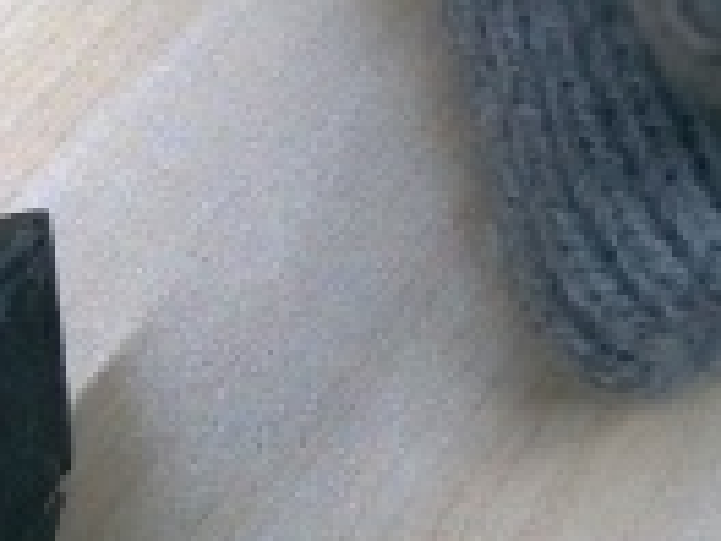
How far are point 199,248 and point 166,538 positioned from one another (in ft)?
0.09

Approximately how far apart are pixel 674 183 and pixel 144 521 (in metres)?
0.05

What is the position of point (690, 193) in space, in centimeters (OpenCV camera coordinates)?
(2.5, -0.6, 9.0)

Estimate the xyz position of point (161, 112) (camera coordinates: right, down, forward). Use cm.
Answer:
(-2.0, -1.6, 12.2)

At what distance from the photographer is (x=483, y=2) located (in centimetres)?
10.6

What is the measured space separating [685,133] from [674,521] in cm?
3.4

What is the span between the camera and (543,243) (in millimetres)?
96

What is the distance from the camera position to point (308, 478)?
0.346ft

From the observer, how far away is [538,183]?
9.7 centimetres

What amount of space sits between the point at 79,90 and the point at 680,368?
0.217ft

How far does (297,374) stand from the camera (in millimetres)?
109

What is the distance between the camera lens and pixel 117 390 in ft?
0.36

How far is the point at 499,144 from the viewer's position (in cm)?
10.2

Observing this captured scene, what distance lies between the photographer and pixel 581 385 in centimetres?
10.8

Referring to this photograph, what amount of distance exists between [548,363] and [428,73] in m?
0.03

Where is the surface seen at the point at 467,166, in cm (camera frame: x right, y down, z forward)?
(1.1, -1.0, 11.8)

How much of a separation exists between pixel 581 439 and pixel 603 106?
3.0cm

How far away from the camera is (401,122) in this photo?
0.393 feet
